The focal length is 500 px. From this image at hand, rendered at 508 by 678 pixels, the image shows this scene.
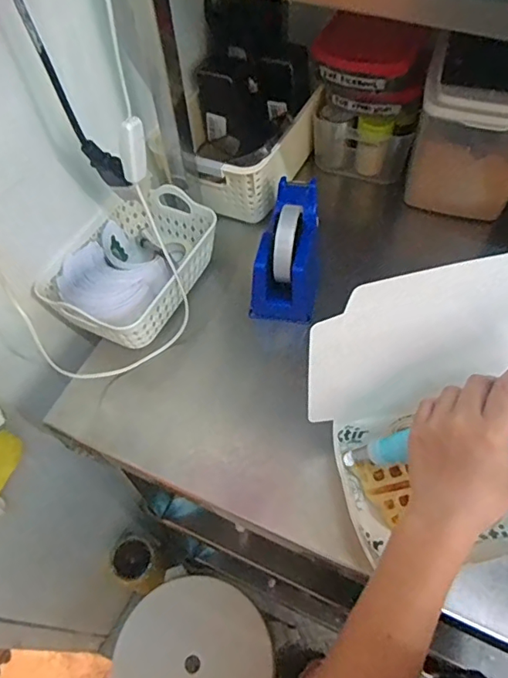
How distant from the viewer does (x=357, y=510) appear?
46.5 centimetres

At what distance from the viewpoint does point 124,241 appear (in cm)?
63.9

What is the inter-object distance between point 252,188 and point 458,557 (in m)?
0.454

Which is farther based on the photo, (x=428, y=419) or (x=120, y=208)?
(x=120, y=208)

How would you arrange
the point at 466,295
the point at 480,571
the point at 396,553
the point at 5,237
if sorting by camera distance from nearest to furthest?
the point at 396,553 → the point at 466,295 → the point at 480,571 → the point at 5,237

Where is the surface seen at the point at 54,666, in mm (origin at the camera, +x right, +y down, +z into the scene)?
(-445, 729, 1125)

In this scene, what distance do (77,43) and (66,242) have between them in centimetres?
20.1

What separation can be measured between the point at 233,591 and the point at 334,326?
626 mm

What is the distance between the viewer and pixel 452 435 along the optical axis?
369 millimetres

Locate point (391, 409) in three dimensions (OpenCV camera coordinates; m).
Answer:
(0.132, 0.068, 0.484)

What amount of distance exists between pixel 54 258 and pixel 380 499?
1.398 ft

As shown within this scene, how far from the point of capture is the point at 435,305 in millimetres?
397

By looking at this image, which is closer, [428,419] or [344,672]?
[344,672]

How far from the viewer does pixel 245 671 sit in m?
0.782

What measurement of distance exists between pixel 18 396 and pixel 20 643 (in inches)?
19.35

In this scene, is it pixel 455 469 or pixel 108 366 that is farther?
pixel 108 366

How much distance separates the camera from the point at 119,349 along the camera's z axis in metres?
0.593

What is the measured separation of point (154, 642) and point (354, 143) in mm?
800

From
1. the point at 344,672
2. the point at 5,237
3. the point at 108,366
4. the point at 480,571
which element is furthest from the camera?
the point at 108,366

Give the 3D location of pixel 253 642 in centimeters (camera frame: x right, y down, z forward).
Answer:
(-0.1, 48.3, 80.3)

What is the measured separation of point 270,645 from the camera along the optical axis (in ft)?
2.628

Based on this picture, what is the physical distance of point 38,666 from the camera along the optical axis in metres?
1.121

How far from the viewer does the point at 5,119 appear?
0.451 metres
